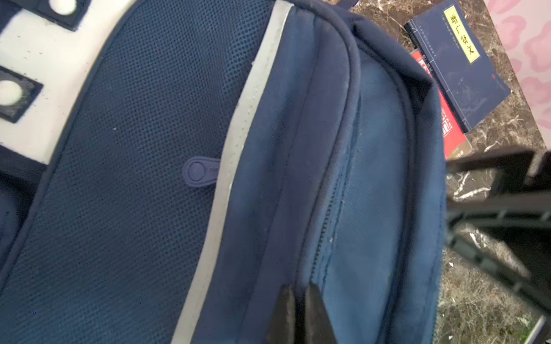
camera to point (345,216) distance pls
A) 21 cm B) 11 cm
B
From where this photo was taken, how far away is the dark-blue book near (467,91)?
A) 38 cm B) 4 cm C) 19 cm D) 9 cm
A
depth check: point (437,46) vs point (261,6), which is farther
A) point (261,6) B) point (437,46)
B
